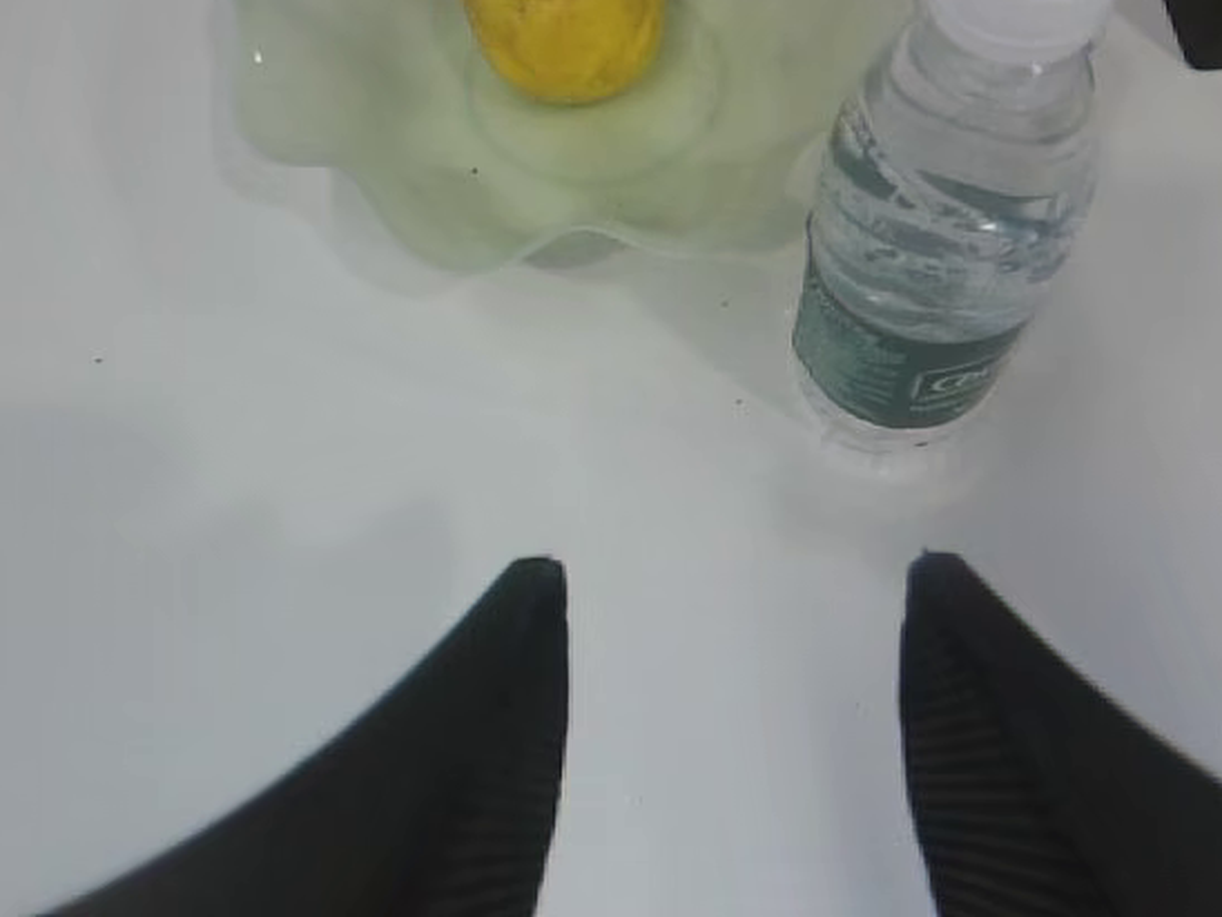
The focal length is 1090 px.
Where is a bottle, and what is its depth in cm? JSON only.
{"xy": [959, 159], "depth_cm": 21.0}
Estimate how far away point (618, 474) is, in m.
0.32
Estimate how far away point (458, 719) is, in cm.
8.5
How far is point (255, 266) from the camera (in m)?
0.36
